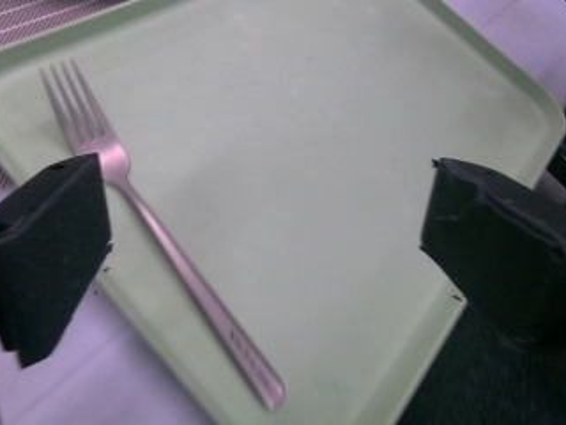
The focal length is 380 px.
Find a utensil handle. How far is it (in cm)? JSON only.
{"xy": [262, 378], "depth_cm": 17.2}
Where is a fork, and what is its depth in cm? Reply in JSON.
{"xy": [85, 126], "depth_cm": 20.3}
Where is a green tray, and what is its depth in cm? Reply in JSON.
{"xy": [289, 105], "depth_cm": 25.1}
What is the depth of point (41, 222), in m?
0.07
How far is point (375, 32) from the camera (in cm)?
31.5
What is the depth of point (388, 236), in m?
0.23
